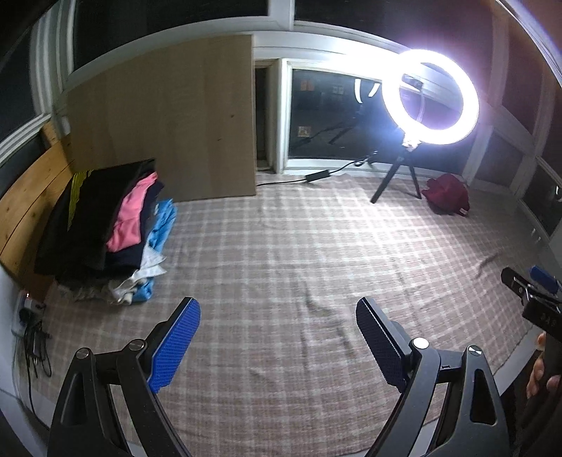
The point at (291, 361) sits 0.277 m from the camera.
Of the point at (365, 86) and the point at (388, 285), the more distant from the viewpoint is the point at (365, 86).
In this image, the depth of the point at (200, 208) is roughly 0.507 m.
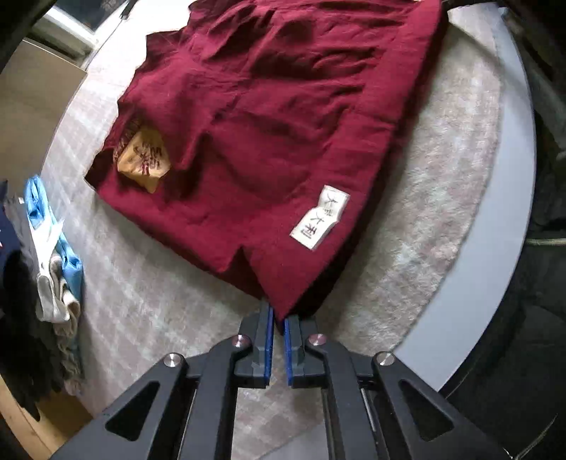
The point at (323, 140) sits 0.112 m from the camera.
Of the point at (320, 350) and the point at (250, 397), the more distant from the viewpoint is the point at (250, 397).
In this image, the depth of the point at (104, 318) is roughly 0.154 m.
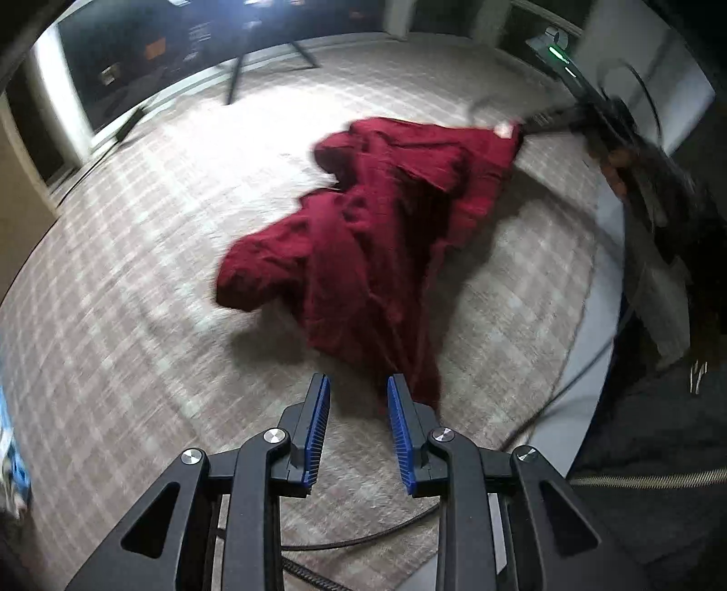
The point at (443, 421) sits 0.148 m from the camera.
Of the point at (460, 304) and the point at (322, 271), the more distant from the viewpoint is the point at (460, 304).
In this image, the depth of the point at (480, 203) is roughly 0.194 m.
